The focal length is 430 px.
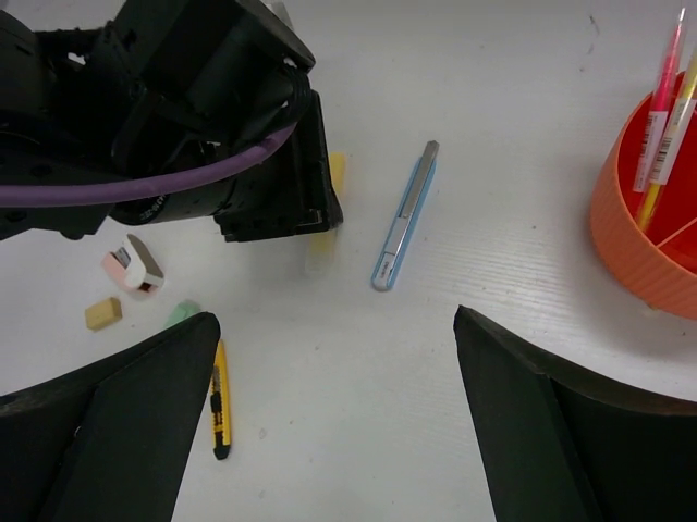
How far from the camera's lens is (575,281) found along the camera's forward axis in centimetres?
32.5

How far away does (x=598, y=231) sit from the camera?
0.291 m

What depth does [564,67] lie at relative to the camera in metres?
0.378

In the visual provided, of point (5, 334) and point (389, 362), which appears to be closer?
point (389, 362)

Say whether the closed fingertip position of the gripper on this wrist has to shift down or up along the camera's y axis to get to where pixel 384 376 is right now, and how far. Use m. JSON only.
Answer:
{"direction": "down", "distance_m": 0.070}

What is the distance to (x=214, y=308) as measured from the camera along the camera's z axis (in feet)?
1.323

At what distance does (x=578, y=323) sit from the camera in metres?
0.316

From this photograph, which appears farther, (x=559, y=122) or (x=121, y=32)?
(x=559, y=122)

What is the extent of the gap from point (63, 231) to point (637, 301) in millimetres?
355

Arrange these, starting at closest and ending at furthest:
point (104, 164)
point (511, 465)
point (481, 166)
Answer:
point (511, 465) < point (104, 164) < point (481, 166)

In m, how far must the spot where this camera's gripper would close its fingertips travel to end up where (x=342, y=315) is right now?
0.219

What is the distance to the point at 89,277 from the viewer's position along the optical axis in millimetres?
456

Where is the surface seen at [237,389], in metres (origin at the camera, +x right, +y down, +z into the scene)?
(-0.098, 0.109, 0.373)

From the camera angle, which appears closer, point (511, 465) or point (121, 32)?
point (511, 465)

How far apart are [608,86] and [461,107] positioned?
4.81 inches

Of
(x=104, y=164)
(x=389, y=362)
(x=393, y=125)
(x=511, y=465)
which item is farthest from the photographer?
(x=393, y=125)

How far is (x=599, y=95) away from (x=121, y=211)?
0.378 meters

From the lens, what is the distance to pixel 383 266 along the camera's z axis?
1.177 ft

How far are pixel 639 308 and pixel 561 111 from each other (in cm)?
17.6

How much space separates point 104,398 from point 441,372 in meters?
0.282

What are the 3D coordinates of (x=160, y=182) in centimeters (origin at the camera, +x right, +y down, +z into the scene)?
(-7.4, -3.2, 16.6)

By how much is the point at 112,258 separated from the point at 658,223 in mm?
472

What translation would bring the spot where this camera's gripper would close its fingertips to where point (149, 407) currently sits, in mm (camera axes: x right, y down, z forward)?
(-41, 14, -50)

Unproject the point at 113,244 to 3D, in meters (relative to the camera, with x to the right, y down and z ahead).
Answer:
(-0.255, -0.022, 0.460)

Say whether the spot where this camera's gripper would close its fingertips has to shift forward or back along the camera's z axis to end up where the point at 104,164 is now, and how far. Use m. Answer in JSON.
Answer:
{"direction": "forward", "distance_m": 0.020}

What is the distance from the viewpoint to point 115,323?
16.87 inches

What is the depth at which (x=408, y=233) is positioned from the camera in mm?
366
